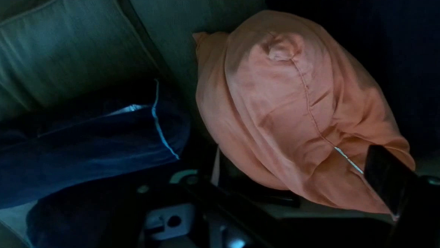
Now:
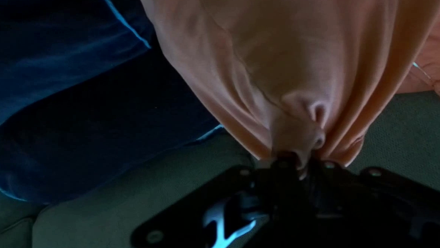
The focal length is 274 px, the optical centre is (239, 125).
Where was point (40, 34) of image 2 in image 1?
[110, 145]
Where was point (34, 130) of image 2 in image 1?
[78, 203]
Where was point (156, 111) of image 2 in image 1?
hidden
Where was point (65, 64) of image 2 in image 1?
[118, 164]
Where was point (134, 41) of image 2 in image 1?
[169, 154]
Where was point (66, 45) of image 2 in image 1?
[124, 153]
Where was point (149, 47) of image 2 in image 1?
[178, 158]
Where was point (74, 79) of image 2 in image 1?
[119, 172]
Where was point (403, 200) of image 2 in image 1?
on the gripper
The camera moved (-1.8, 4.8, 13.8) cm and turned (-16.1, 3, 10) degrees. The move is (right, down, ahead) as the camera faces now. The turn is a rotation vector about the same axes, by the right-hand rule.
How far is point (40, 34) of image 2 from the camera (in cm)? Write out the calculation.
Match in image 1: (110, 145)
Lens distortion: small
Without the rotation = (110, 145) rotated by (16.1, -3, -10) degrees = (90, 92)
Disparity in y = 92 - 34 = 58 px
Pixels from centre = 92 - 125 = -33 px
Depth = (focal length * move down - pixels from centre * move ahead) / disparity = (274 * 4.8 - (-33) * 13.8) / 58 = (1315.2 - (-455.4)) / 58 = 1770.6 / 58 = 30.5 cm
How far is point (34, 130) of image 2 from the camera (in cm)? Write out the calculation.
Match in image 1: (78, 203)
Lens distortion: small
Without the rotation = (78, 203) rotated by (16.1, -3, -10) degrees = (77, 153)
Disparity in x = 77 - 34 = 43 px
Pixels from centre = 77 - 239 = -162 px
Depth = (focal length * move right - pixels from centre * move ahead) / disparity = (274 * (-1.8) - (-162) * 13.8) / 43 = (-493.2 - (-2235.6)) / 43 = 1742.4 / 43 = 40.5 cm
